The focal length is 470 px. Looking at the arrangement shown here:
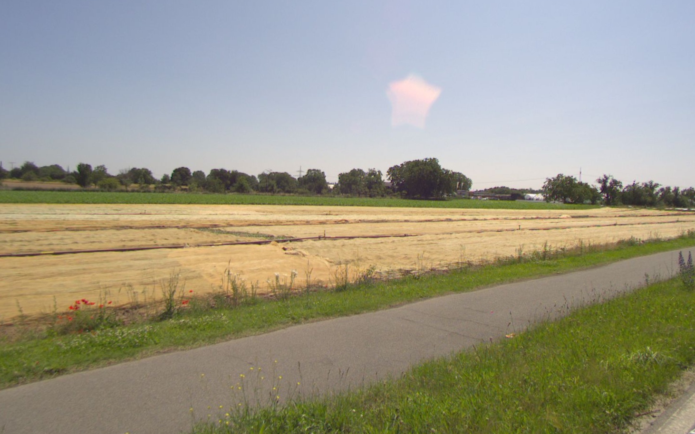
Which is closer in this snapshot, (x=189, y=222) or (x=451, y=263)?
(x=451, y=263)

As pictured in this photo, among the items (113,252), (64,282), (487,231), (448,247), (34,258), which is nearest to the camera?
(64,282)

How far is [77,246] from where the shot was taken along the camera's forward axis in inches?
631

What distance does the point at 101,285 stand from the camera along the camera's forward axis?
395 inches

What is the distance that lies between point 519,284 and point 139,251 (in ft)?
38.4

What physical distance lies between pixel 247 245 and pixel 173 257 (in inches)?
116

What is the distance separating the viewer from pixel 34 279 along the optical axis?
10.8 meters

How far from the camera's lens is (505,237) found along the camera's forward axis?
25441 millimetres

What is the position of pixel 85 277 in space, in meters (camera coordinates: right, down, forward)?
(-6.19, 1.37, 10.93)

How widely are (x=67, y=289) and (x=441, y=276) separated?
8.26 metres

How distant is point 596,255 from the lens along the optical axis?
53.9 feet

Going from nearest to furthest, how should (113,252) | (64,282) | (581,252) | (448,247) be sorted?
(64,282)
(113,252)
(581,252)
(448,247)

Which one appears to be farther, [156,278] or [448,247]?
[448,247]

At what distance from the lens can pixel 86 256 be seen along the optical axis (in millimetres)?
13998

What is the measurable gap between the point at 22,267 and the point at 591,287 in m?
14.1

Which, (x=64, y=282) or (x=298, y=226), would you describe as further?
(x=298, y=226)

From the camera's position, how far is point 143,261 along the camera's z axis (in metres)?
13.1

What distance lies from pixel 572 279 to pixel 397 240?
11.0 m

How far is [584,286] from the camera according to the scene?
10.8 metres

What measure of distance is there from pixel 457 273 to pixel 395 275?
1.93 m

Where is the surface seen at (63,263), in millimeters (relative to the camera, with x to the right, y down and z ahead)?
(-7982, 1263, 12984)

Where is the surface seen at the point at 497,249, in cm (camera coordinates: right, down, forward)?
(592, 121, 1906)

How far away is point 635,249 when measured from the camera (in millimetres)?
19029
